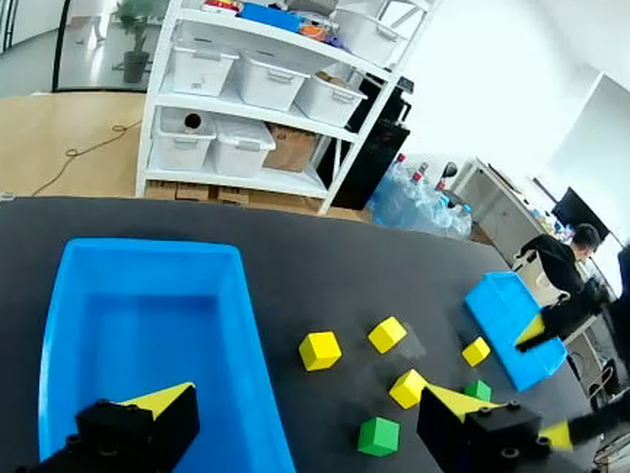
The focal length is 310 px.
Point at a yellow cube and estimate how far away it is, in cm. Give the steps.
Position in the image: (320, 351)
Edges: (302, 356), (338, 343)
Apparent size = sqrt((338 - 302)**2 + (356 - 343)**2) = 38 px
True size ~ 4.0 cm
Depth = focal length * true size / apparent size = 310 * 4.0 / 38 = 32.6 cm
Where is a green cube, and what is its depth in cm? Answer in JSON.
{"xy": [378, 438], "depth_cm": 25.9}
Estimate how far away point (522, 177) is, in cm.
296.4
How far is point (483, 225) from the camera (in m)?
2.932
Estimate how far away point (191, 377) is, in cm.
25.9
